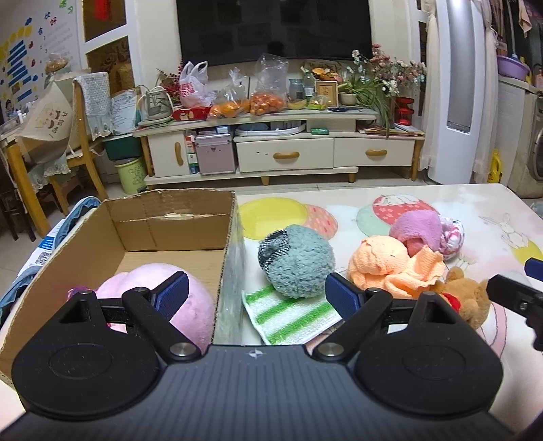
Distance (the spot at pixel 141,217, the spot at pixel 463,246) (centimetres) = 52.4
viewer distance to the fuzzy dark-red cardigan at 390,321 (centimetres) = no fuzzy dark-red cardigan visible
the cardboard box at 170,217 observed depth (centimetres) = 34.8
